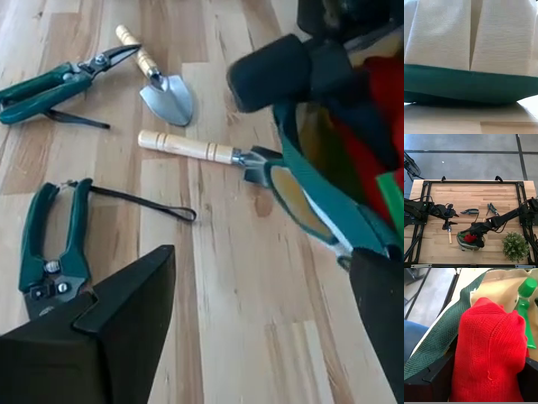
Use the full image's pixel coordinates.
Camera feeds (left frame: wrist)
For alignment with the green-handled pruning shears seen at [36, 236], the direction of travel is left.
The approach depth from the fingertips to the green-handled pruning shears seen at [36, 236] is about 6.7 in.
